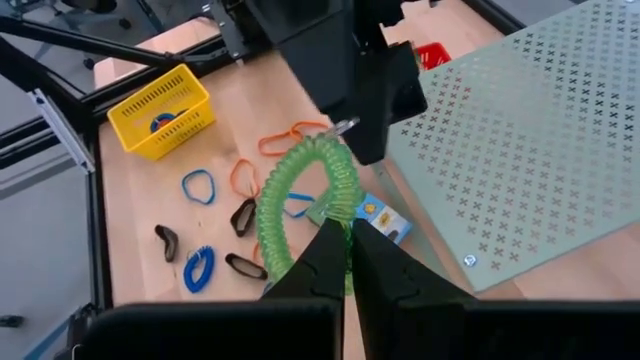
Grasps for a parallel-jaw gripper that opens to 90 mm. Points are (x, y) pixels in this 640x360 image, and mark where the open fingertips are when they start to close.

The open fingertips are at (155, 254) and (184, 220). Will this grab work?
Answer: Yes

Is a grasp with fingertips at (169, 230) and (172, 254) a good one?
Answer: No

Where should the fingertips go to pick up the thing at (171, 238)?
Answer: [[158, 248], [183, 236]]

